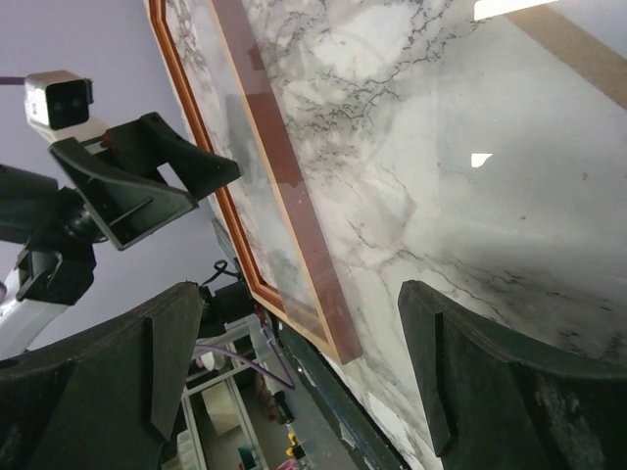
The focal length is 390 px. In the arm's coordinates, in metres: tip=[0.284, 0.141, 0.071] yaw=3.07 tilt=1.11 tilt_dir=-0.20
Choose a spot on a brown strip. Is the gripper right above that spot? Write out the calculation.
Brown strip: at (573, 54)
Spot straight below the gripper: (422, 238)
Offset right in the image ≈ 0.033 m
Offset up in the image ≈ 0.087 m
Image right, in the arm's axes = (cos(yaw), sin(yaw)) = (cos(3.07), sin(3.07)) = (-0.997, 0.072)
Image up, in the arm's axes = (-sin(yaw), cos(yaw)) = (-0.072, -0.997)
Move = offset right × image right + offset up × image up = 0.033 × (-0.997, 0.072) + 0.087 × (-0.072, -0.997) = (-0.039, -0.084) m
New position = tip + move = (0.284, 0.141) + (-0.039, -0.084) = (0.245, 0.057) m
Distance to move = √((-0.039)² + (-0.084)²) = 0.093 m
Lined up (within 0.02 m)? 0.093 ≥ 0.02, so no
